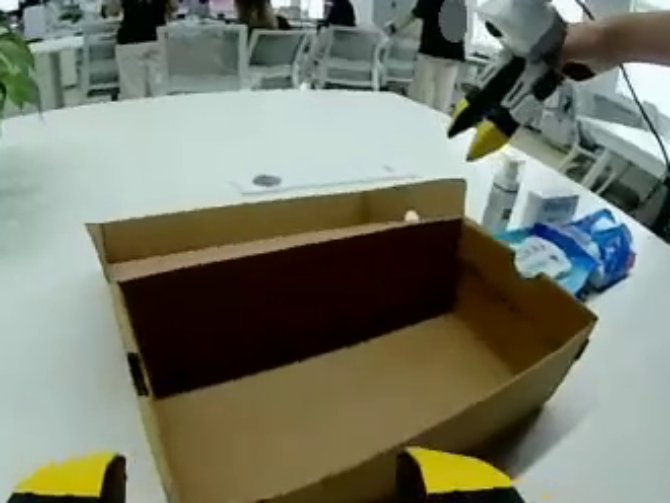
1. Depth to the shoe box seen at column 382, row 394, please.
29.9 cm
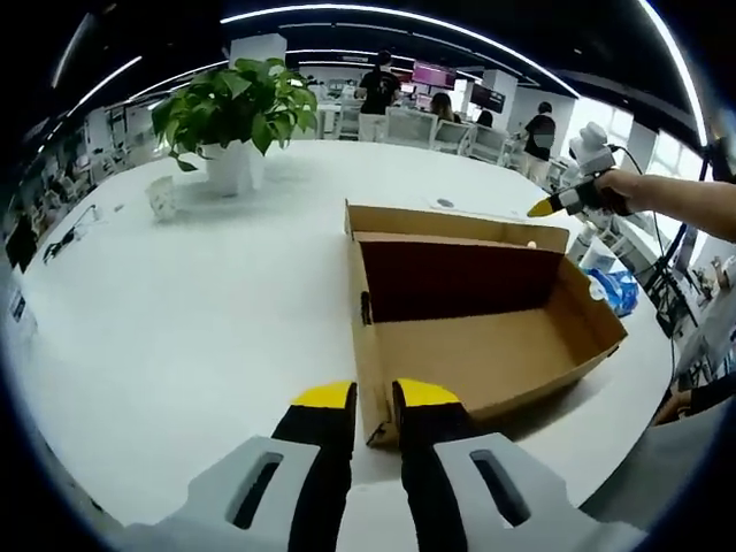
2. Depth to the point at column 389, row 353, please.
23.0 cm
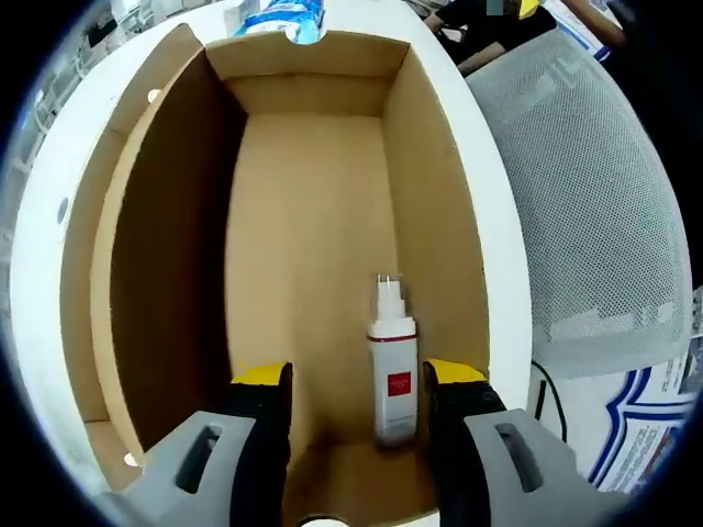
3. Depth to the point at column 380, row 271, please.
16.7 cm
